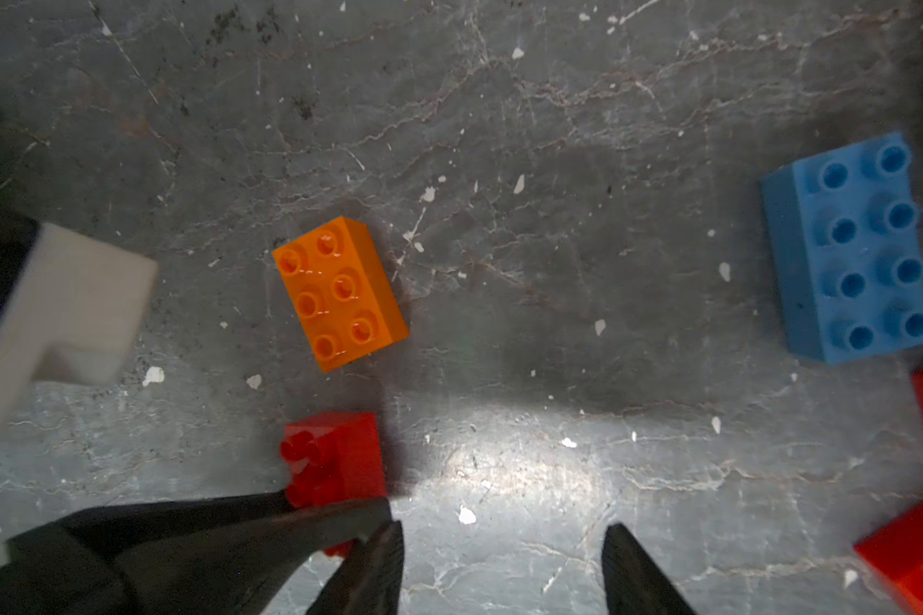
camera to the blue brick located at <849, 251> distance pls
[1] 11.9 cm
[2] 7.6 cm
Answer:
[1] 11.9 cm
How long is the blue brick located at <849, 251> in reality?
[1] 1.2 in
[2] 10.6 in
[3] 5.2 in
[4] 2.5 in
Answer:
[4] 2.5 in
